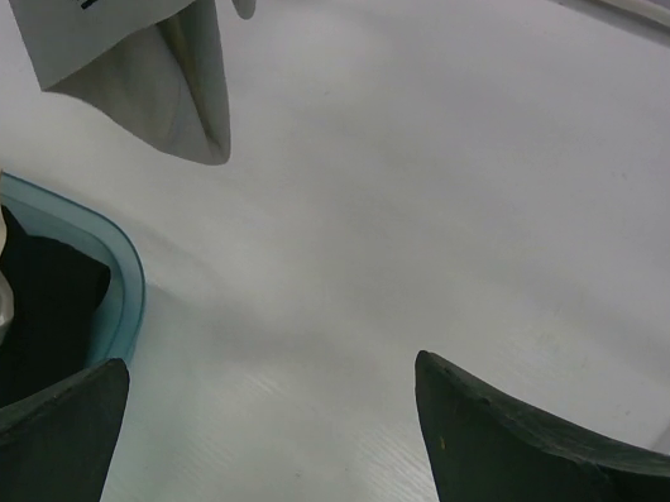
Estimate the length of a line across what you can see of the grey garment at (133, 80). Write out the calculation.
Real size ≈ 7.2 cm
Opposite edges: (38, 80), (224, 80)
Apparent size = 224 - 38 = 186 px
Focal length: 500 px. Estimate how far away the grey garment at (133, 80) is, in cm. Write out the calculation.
Depth = focal length × real size / apparent size = 500 × 7.2 / 186 = 19.4 cm
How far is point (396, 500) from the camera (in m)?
0.316
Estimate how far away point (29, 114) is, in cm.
44.8
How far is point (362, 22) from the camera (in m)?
0.452
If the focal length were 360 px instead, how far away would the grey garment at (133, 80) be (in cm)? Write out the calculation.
Depth = focal length × real size / apparent size = 360 × 7.2 / 186 = 13.9 cm
